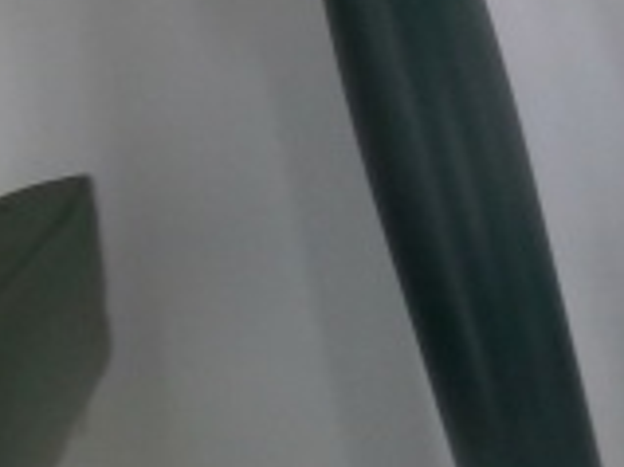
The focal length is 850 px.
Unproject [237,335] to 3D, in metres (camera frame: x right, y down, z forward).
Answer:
(-0.013, 0.019, 0.163)

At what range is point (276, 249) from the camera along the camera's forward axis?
0.163m

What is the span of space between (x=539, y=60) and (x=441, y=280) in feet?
0.301

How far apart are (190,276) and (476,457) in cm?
9.2

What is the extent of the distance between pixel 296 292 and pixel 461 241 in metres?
0.086

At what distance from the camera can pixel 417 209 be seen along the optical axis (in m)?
0.079

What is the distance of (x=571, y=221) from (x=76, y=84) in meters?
0.100

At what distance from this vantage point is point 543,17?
0.517 feet

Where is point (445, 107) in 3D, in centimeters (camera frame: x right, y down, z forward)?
(1.3, -1.2, 7.8)

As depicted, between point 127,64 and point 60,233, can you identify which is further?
point 127,64

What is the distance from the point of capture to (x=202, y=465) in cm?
16.3

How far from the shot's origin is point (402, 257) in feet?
0.270

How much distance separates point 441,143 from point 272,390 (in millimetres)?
93

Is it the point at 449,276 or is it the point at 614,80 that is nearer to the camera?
the point at 449,276

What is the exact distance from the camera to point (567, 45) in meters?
0.156

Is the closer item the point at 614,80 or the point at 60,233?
the point at 60,233

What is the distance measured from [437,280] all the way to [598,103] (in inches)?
3.56

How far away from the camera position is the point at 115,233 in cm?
16.8

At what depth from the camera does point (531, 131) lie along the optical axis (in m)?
0.156

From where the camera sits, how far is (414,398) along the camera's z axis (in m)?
0.157

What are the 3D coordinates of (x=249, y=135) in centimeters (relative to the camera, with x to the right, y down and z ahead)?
(-1.2, -1.9, 16.6)
